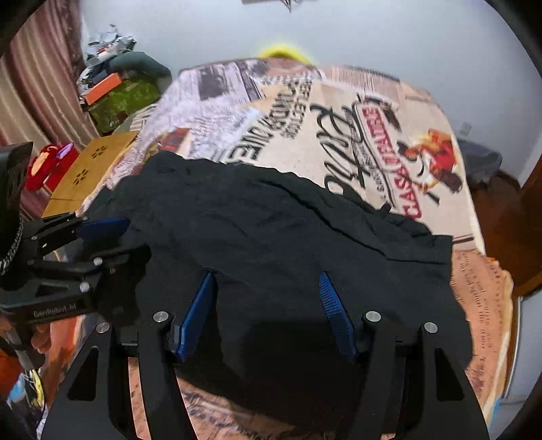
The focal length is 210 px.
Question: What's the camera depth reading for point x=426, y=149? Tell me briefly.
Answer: Somewhere near 30.2 cm.

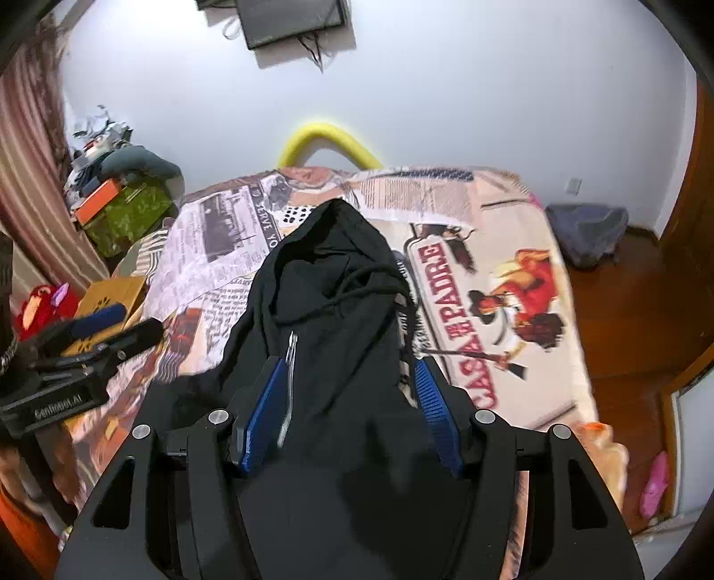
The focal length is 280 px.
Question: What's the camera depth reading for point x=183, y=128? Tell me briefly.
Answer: Somewhere near 103.4 cm.

